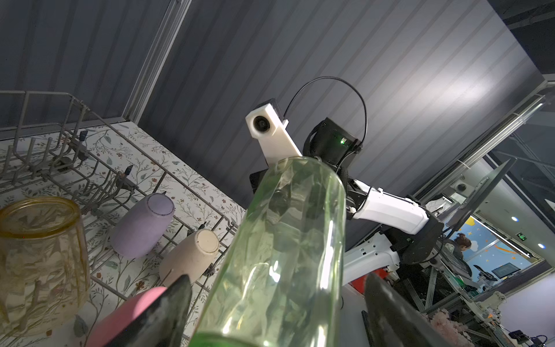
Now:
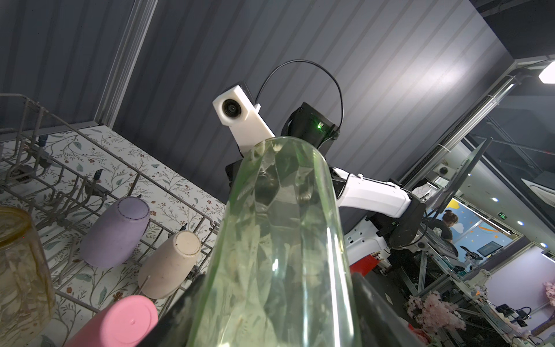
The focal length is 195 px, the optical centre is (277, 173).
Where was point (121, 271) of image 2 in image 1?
[143, 262]
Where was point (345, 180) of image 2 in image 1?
[366, 193]
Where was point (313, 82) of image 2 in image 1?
[332, 90]
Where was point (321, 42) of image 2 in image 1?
[344, 52]
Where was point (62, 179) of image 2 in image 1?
[95, 171]
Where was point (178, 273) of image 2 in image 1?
[197, 269]
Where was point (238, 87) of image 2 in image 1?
[269, 105]
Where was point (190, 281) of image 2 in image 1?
[205, 277]
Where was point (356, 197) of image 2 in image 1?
[375, 211]
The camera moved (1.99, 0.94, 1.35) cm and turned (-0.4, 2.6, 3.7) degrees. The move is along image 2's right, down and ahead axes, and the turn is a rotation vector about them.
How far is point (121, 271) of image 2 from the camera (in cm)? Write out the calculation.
In image 1: (143, 262)
Lens distortion: small, but non-square pixels can throw off triangulation
Depth by eye ≈ 38.3 cm
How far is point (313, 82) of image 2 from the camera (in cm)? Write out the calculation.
In image 1: (332, 90)
Lens distortion: small, but non-square pixels can throw off triangulation
Depth by eye ≈ 63.7 cm
